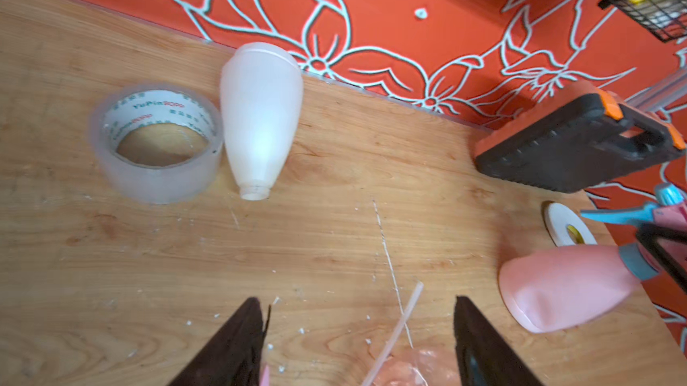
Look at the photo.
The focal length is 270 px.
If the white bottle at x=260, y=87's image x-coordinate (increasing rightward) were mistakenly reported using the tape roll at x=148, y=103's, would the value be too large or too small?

Too small

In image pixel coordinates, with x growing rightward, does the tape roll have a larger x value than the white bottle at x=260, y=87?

No

